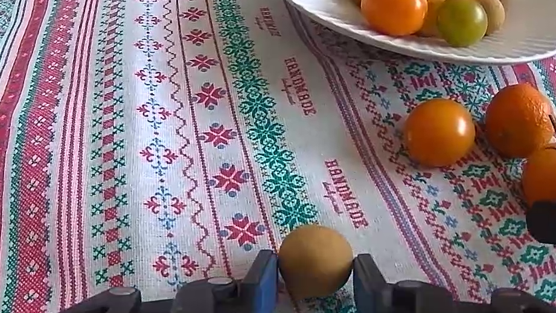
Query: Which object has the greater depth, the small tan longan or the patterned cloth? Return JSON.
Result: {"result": "patterned cloth"}
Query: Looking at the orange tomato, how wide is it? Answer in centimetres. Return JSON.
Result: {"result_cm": 3.7}
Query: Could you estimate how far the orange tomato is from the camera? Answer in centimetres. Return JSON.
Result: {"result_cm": 20.3}
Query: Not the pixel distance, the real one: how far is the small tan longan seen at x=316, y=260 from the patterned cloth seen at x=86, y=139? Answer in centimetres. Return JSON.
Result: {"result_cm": 14.1}
